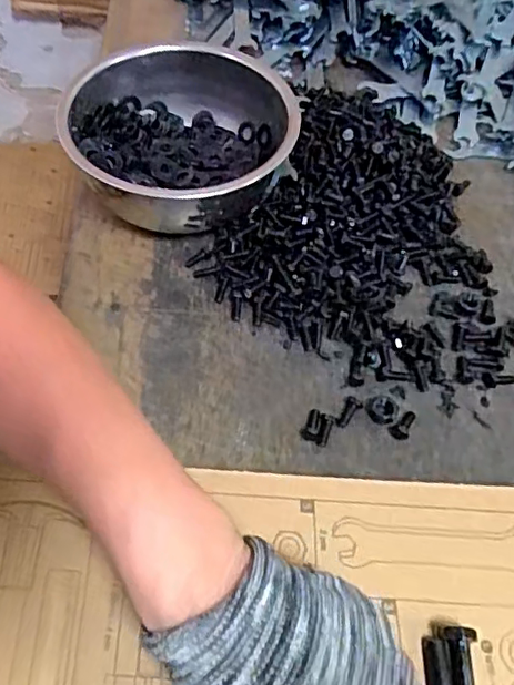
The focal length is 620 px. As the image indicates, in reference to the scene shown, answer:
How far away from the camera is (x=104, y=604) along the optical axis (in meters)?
0.307

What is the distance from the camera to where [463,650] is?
30.9 cm

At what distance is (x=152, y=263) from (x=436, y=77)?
0.338 metres

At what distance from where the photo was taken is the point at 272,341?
42.4 cm

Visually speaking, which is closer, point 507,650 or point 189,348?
point 507,650

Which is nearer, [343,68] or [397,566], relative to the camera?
[397,566]

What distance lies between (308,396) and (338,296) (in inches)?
2.99

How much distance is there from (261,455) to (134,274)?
0.161 metres

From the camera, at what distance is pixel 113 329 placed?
0.410 m

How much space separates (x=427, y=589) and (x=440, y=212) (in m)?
0.281

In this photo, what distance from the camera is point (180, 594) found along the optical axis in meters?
0.240

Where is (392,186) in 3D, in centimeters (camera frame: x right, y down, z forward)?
(10.5, -12.3, 49.1)

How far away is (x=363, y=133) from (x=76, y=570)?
1.264ft

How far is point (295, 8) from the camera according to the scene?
1.946 ft

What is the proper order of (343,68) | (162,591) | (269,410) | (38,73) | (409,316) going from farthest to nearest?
(38,73) → (343,68) → (409,316) → (269,410) → (162,591)

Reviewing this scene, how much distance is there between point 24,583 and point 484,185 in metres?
0.463

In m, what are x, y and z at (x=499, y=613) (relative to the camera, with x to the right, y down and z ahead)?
(0.119, 0.134, 0.334)

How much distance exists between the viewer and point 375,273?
456 mm

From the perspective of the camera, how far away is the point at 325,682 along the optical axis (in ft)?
0.767

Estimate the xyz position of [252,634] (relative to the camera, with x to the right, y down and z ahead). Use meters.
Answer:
(-0.002, 0.106, 0.235)

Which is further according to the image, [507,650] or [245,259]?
[245,259]

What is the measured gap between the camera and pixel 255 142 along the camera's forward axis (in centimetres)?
49.7

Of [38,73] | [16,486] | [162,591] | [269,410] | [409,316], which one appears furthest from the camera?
[38,73]
